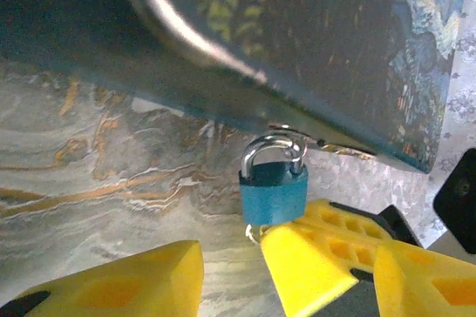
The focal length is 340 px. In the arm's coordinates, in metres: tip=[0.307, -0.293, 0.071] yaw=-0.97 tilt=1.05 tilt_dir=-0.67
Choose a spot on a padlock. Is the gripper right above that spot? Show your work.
Padlock: at (272, 194)
Where the gripper would land: (155, 215)
Offset right in the picture ≈ 0.023 m
Offset up in the picture ≈ 0.007 m
Picture right, in the arm's axes = (cos(yaw), sin(yaw)) = (cos(-0.97), sin(-0.97)) = (0.565, -0.825)
Picture up, in the arm's axes = (-sin(yaw), cos(yaw)) = (0.825, 0.565)
Move = offset right × picture right + offset up × picture up = 0.023 × (0.565, -0.825) + 0.007 × (0.825, 0.565) = (0.019, -0.015) m
Goal = tip + move = (0.307, -0.293) + (0.019, -0.015) = (0.326, -0.308) m
Length of the move = √(0.019² + (-0.015)²) = 0.024 m
Lined up (within 0.02 m)? 0.024 ≥ 0.02, so no
